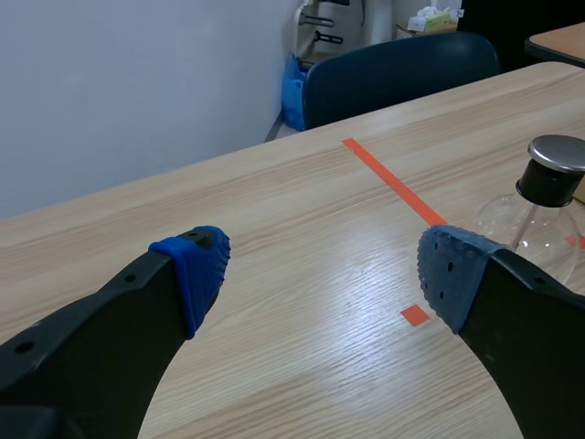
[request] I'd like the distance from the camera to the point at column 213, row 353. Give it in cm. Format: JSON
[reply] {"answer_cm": 33.9}
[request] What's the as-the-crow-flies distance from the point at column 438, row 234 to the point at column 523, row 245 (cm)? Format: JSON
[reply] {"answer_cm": 23.2}
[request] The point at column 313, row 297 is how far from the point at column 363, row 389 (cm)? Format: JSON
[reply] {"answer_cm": 10.3}
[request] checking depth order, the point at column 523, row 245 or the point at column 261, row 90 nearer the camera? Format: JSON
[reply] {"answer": "point at column 523, row 245"}
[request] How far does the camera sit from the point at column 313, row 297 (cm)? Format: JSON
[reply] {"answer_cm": 37.4}
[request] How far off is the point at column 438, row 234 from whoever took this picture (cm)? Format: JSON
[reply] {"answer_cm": 11.6}
